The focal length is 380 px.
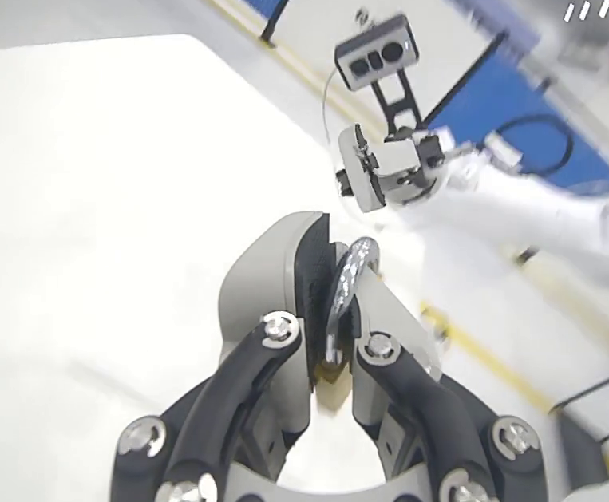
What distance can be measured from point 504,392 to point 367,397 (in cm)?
211.2

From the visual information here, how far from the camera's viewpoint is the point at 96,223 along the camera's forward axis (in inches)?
13.65

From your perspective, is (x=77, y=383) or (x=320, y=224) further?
(x=77, y=383)

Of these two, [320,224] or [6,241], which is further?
[6,241]

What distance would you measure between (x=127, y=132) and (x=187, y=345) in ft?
0.871

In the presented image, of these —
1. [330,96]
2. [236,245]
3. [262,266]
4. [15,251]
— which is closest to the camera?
[262,266]

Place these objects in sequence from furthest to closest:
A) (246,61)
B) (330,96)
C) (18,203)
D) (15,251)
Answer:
(330,96)
(246,61)
(18,203)
(15,251)

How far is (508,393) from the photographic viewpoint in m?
1.853

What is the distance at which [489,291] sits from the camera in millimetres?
2491

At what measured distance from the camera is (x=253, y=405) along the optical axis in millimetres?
85

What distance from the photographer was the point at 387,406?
8.5 centimetres

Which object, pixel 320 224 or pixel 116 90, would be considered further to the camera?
pixel 116 90

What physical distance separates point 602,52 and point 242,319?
630.9 centimetres

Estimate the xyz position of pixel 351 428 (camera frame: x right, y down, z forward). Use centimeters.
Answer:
(4.6, 17.5, 37.1)

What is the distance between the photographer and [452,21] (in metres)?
2.401

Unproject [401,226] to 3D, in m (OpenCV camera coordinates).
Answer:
(0.192, -0.049, 0.739)

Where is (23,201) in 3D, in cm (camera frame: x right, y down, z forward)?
(-22.8, -4.0, 32.0)

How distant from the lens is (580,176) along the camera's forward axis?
266.8 cm

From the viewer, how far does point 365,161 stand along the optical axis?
24.4cm

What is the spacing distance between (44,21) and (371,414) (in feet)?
7.371

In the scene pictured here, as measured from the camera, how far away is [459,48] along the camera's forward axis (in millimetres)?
2472

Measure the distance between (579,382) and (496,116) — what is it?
1.949m

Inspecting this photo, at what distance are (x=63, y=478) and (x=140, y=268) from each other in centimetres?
16.6
